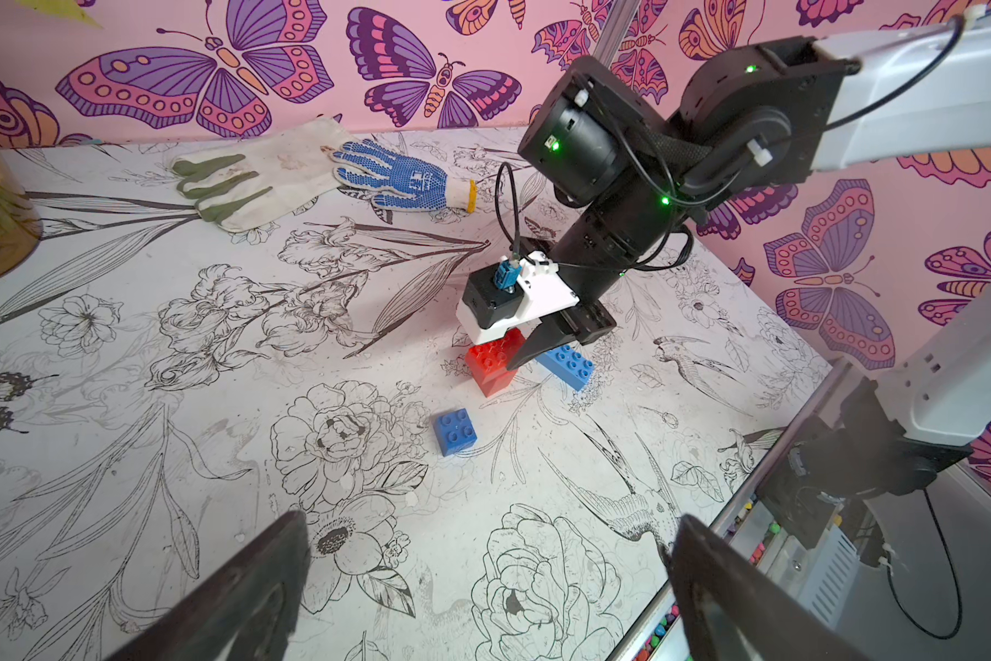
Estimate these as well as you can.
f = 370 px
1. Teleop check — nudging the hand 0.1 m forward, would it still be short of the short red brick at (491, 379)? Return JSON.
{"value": true}
